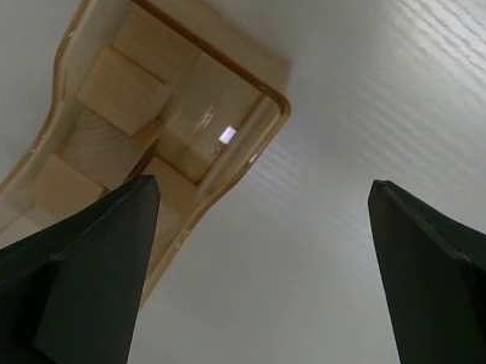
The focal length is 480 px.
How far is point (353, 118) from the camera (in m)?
0.229
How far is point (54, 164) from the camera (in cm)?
22.2
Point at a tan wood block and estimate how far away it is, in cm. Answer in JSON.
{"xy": [119, 90], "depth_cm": 20.4}
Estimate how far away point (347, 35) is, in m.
0.217
